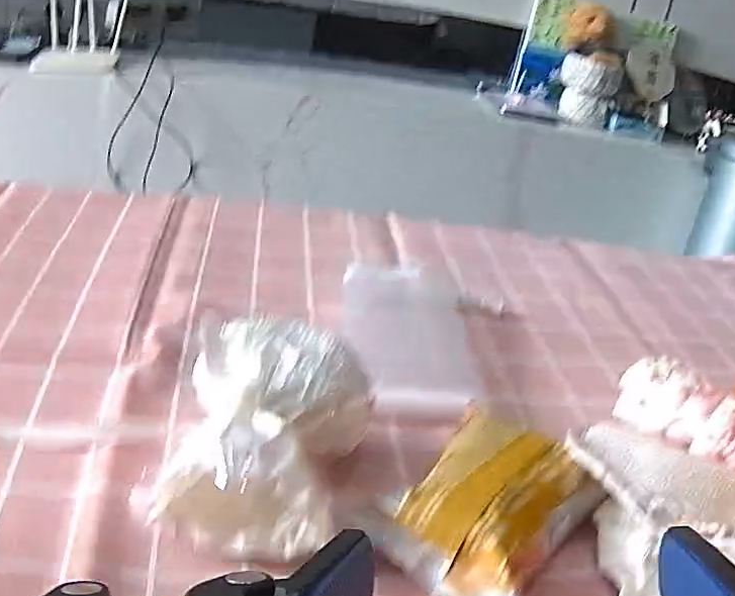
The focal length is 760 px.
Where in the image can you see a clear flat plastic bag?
[405, 336]

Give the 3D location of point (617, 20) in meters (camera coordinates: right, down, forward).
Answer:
(0.584, -0.696, 1.700)

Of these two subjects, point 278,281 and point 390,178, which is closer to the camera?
point 278,281

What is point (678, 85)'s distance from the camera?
176.5cm

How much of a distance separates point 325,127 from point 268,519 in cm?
137.1

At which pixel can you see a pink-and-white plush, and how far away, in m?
(701,413), 0.344 m

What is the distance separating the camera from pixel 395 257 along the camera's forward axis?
58.6 cm

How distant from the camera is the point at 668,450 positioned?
0.340 metres

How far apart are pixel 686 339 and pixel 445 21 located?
1382 mm

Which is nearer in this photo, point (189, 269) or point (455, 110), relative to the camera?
point (189, 269)

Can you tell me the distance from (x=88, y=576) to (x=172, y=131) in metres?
1.378

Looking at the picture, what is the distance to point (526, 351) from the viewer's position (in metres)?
0.486

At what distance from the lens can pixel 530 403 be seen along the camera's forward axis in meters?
0.428

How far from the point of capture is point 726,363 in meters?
0.511

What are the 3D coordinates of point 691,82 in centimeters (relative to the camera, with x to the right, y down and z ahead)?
(81.2, -57.8, 177.5)

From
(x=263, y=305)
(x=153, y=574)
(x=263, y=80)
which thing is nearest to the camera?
(x=153, y=574)

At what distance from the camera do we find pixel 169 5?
5.377 ft

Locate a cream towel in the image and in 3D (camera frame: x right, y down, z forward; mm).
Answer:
[704, 498], at (148, 89, 303)

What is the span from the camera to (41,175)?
1542 mm

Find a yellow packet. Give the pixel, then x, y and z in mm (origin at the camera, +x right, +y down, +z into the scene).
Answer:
(493, 509), at (48, 83, 284)

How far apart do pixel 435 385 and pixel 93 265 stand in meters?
0.262
